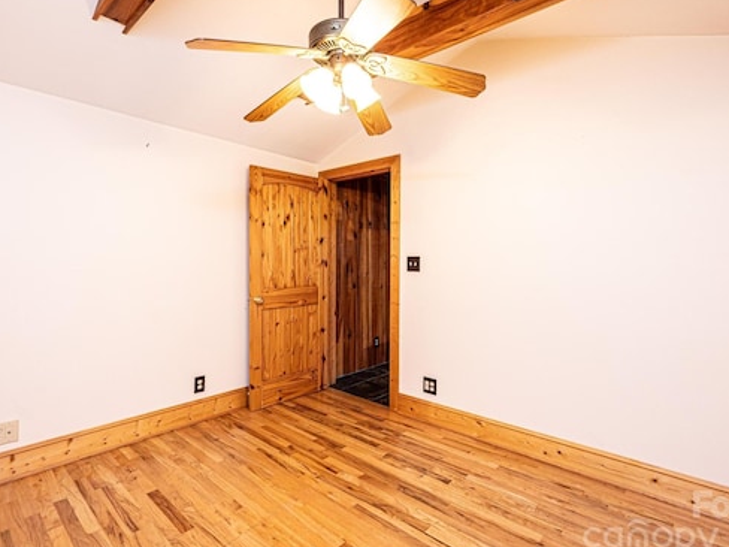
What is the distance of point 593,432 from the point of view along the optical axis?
2.21 m

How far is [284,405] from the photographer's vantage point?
3.26 metres

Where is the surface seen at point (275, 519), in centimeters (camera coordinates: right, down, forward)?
(-43, 120, 185)

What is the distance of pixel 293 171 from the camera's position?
138 inches

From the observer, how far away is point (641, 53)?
1.97m

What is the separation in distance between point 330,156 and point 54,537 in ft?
10.4

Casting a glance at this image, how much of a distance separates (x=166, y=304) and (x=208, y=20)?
6.15 ft

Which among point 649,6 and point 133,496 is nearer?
point 649,6

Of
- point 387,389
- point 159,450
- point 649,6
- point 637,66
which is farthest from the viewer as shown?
point 387,389

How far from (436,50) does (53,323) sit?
282 centimetres

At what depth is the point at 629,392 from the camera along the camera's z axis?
6.88 ft

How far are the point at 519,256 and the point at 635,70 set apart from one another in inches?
47.8

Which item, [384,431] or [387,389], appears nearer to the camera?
[384,431]

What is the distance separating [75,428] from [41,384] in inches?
13.8

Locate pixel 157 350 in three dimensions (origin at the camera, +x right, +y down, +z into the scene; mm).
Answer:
(-1491, 550, 2696)

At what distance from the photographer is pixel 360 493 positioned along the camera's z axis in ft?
6.70

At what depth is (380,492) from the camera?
206 cm

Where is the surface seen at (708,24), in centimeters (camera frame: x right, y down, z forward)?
(166, -120, 170)

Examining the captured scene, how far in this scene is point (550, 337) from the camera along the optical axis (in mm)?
2345

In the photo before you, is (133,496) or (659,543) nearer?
(659,543)

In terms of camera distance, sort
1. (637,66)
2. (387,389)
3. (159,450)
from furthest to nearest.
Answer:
(387,389)
(159,450)
(637,66)

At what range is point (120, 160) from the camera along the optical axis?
8.06ft

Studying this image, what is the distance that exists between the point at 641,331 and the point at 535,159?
120 cm
